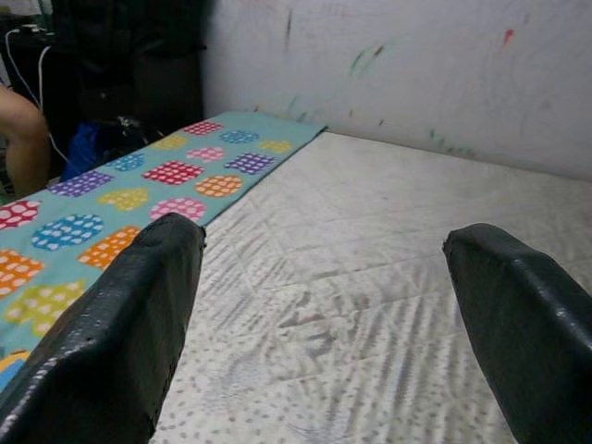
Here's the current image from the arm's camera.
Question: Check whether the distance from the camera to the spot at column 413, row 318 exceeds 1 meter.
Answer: No

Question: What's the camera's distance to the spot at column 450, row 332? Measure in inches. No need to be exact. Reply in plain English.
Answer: Seen from the camera, the spot at column 450, row 332 lies at a depth of 24 inches.

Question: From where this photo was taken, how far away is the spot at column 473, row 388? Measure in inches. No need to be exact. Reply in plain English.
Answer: The distance between the lens and the spot at column 473, row 388 is 21 inches.

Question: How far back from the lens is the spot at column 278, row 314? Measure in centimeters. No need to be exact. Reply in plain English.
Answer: The distance between the lens and the spot at column 278, row 314 is 62 centimeters.

